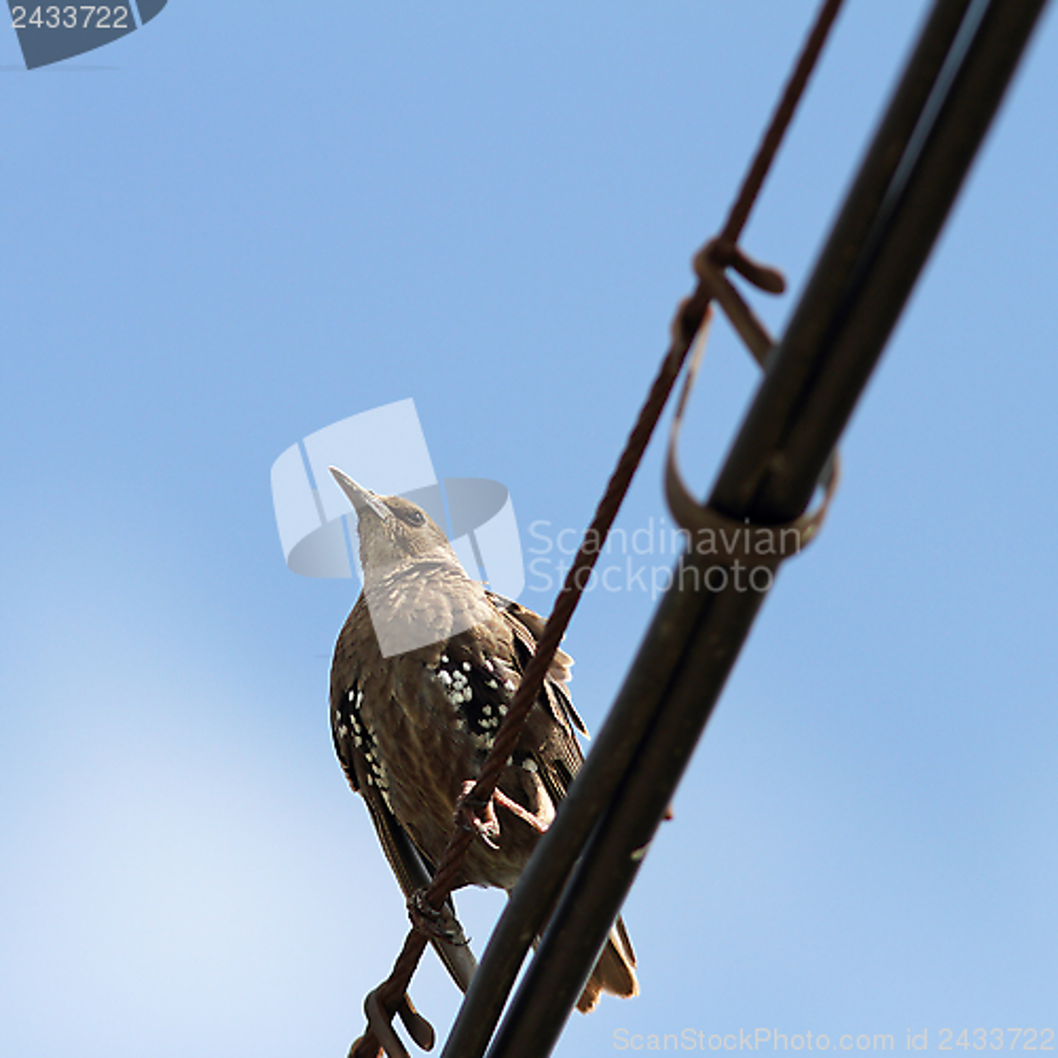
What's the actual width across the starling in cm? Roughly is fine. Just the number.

7

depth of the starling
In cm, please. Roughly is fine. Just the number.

48

